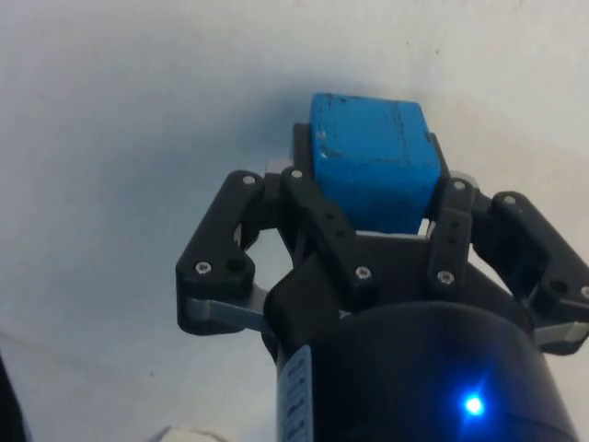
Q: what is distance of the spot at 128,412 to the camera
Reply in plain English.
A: The spot at 128,412 lies at roughly 52.3 cm from the camera.
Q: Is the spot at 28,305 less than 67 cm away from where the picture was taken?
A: yes
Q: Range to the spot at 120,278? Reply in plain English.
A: Judging by eye, the spot at 120,278 is 40.0 cm from the camera.
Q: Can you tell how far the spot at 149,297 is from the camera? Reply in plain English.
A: From the lens, the spot at 149,297 is about 41.3 cm away.
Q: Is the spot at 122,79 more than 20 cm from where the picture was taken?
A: yes
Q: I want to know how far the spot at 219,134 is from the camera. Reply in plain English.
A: The spot at 219,134 is at a depth of 31.6 cm.
